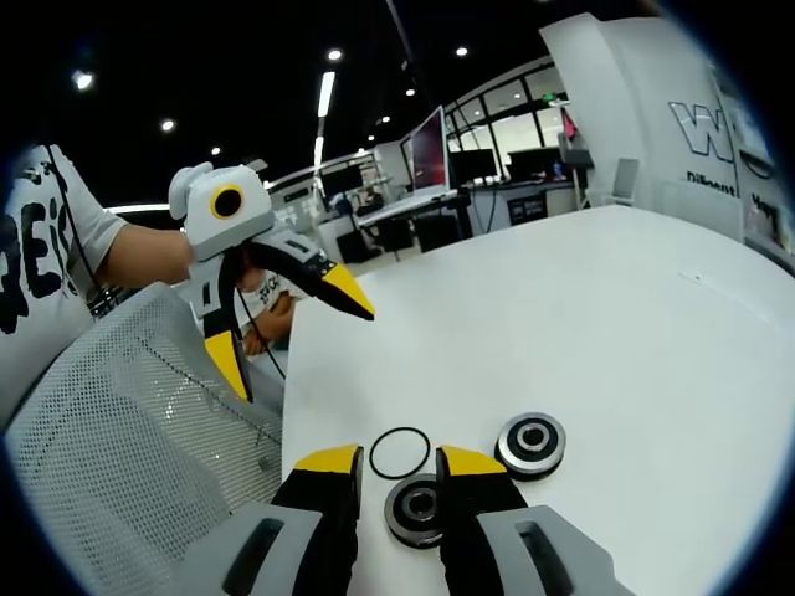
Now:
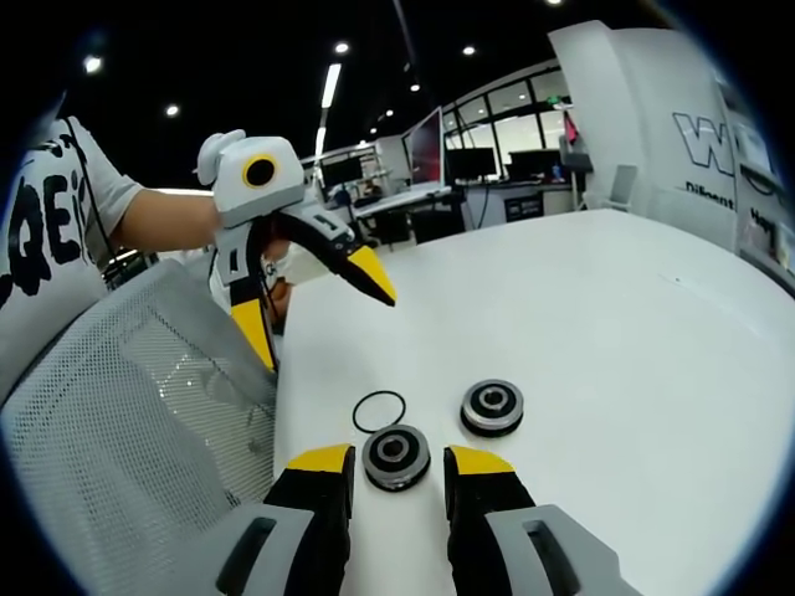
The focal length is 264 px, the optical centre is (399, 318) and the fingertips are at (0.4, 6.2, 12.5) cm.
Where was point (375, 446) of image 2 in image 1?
[400, 500]
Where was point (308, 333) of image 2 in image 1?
[308, 352]
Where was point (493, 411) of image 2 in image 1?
[534, 453]
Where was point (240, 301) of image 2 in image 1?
[213, 333]
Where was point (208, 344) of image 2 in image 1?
[199, 373]
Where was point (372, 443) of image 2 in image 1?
[396, 496]
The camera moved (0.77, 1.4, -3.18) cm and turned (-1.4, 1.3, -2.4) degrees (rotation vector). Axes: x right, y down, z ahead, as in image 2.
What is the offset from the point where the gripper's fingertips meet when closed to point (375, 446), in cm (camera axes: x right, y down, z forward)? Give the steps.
Match in image 1: (400, 500)
Lens distortion: too large to triangulate
Depth by eye ≈ 14.9 cm
Right of the camera ≈ -1.5 cm
Down from the camera ≈ 7.9 cm
From the fingertips = (right, down, depth) − fingertips = (-1.5, 7.9, 14.9) − (0.4, 6.2, 12.5) = (-1.9, 1.7, 2.4) cm
Between the fingers? no
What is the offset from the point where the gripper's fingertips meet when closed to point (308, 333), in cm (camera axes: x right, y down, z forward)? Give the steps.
Match in image 1: (308, 352)
Lens distortion: small
With the camera's turn undone = (308, 352) rotated by (1.4, -1.3, 2.4) degrees = (300, 342)
Shift in y = 342 − 333 = 9 px, too small to triangulate
Depth by eye ≈ 33.8 cm
Right of the camera ≈ -12.1 cm
Down from the camera ≈ 2.0 cm
From the fingertips = (right, down, depth) − fingertips = (-12.1, 2.0, 33.8) − (0.4, 6.2, 12.5) = (-12.5, -4.2, 21.3) cm
Between the fingers? no
